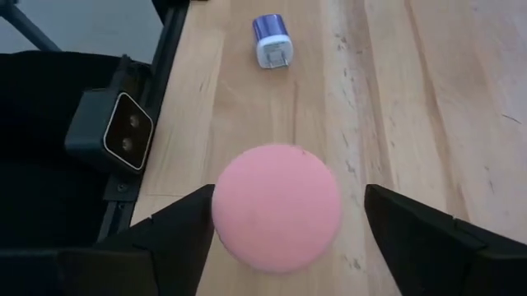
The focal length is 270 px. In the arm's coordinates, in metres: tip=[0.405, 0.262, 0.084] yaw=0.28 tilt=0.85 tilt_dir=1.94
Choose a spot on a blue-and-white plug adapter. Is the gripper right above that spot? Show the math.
Blue-and-white plug adapter: at (272, 41)
Spot straight below the gripper: (289, 194)
Error right in the image ≈ -0.009 m
Error up in the image ≈ 0.147 m
Image right, in the arm's axes = (cos(yaw), sin(yaw)) = (cos(0.28), sin(0.28)) = (0.961, 0.276)
Image up, in the arm's axes = (-sin(yaw), cos(yaw)) = (-0.276, 0.961)
Move = error right × image right + error up × image up = -0.009 × (0.961, 0.276) + 0.147 × (-0.276, 0.961) = (-0.049, 0.139) m
New position = tip + move = (0.405, 0.262) + (-0.049, 0.139) = (0.356, 0.401) m
Distance to move = √((-0.049)² + 0.139²) = 0.147 m
Lined up (within 0.02 m)? 0.147 ≥ 0.02, so no
